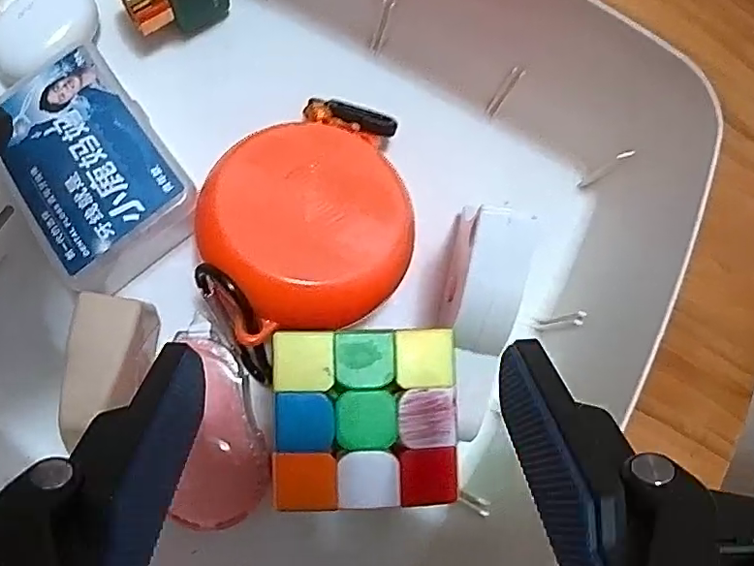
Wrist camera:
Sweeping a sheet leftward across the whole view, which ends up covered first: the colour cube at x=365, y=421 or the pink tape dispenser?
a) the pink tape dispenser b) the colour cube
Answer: b) the colour cube
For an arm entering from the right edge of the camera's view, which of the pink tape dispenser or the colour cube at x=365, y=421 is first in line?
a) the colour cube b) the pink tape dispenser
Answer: a) the colour cube
